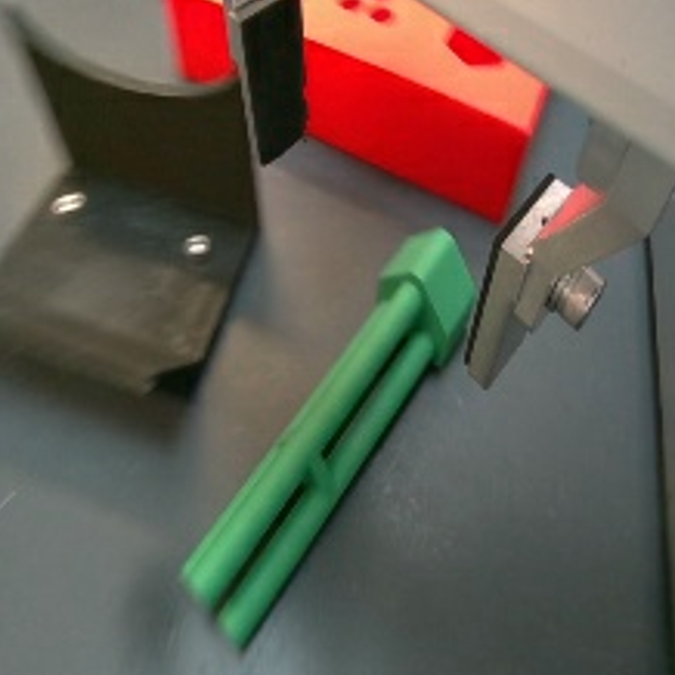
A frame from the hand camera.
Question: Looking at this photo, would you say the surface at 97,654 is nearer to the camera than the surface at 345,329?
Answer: Yes

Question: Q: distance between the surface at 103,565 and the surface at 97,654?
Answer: Approx. 2.4 centimetres

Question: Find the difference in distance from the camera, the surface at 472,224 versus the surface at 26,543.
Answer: Approx. 7.9 centimetres

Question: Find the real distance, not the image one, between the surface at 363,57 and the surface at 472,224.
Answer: Approx. 9.1 centimetres

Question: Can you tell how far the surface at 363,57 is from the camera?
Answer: Approx. 25.5 centimetres

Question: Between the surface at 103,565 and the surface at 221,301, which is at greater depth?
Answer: The surface at 221,301

